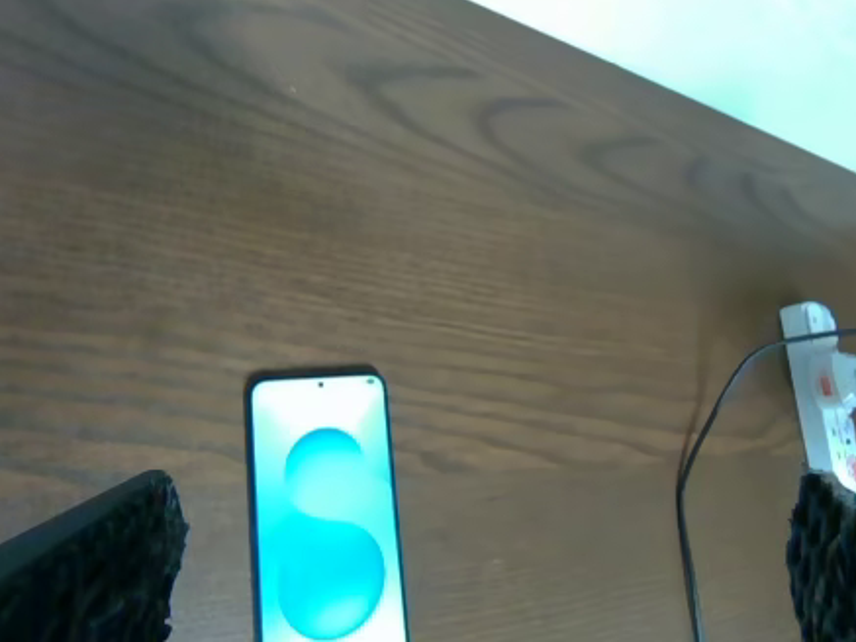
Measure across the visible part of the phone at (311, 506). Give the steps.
Actual size ≈ 7.3 cm
Opposite edges: (249, 510), (393, 503)
Apparent size = √((393 - 249)² + (510 - 503)²) = 144 px
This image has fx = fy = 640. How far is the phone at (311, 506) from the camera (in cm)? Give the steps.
Distance = focal length · actual size / apparent size = 640 · 7.3 / 144 = 32.4 cm
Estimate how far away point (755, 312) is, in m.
0.613
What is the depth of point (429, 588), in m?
0.352
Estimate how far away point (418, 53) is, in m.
0.447
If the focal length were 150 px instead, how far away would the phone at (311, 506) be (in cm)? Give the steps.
Distance = focal length · actual size / apparent size = 150 · 7.3 / 144 = 7.6 cm
